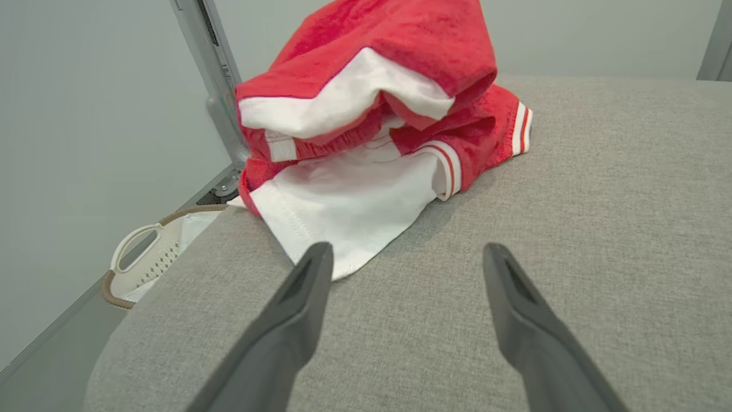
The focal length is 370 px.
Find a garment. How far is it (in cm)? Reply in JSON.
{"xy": [396, 149], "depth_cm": 24.9}
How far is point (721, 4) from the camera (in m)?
0.556
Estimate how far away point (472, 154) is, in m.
0.259
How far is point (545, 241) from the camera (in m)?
0.223
